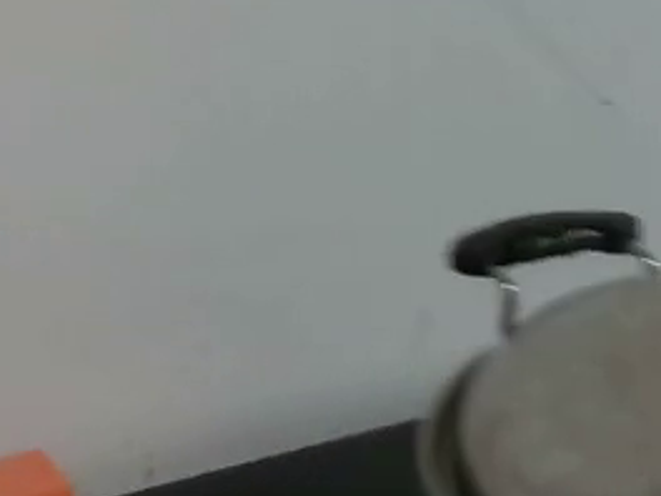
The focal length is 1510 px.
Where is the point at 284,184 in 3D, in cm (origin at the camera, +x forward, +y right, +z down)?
(65.1, -2.0, -2.8)

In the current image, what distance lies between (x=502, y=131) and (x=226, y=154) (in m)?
0.14

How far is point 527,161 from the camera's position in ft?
2.34

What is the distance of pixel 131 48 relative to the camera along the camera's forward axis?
596 millimetres

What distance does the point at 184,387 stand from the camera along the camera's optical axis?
2.172 ft

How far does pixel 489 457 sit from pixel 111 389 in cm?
26.4

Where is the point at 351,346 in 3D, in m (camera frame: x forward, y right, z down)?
(0.699, 0.010, 0.046)

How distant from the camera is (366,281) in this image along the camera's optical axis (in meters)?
0.69

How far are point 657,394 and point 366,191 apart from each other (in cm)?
27.5

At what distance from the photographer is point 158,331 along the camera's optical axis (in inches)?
25.45

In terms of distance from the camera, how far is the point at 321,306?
684 mm

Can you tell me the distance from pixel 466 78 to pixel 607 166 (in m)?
0.10

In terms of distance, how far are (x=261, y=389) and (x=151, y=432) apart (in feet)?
0.18

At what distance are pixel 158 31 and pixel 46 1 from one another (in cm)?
4.7

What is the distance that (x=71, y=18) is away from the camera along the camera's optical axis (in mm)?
580

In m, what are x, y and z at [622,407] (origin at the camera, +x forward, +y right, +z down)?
(0.417, 0.081, 0.044)

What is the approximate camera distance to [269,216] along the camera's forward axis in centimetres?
65.3

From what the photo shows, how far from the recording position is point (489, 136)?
2.285ft
